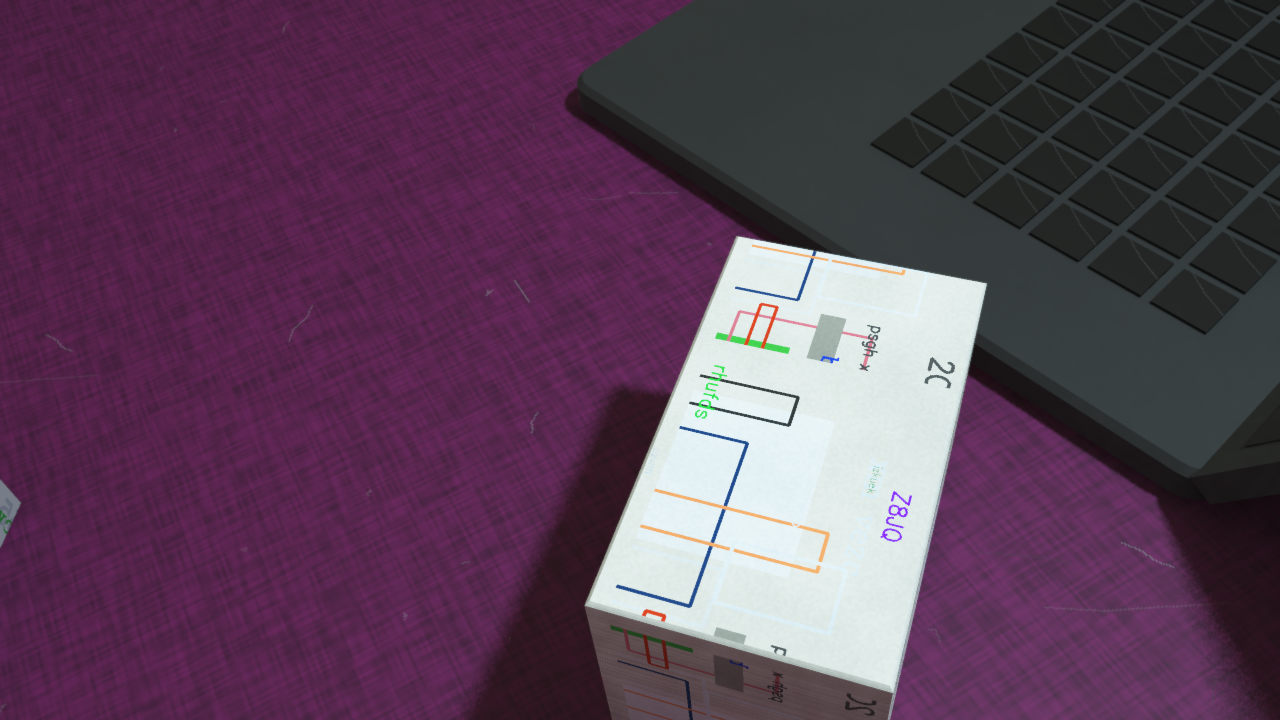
foreground pick, point (983, 362) vs the box seen at (787, 494) ... the box seen at (787, 494)
point (761, 149) camera distance ... 36.9cm
point (923, 258) depth (from camera) ... 33.5cm
point (584, 593) depth from viewpoint ... 29.1cm
distance the box seen at (787, 494) to point (983, 362) ... 11.3cm
point (1162, 163) range from camera ... 35.0cm
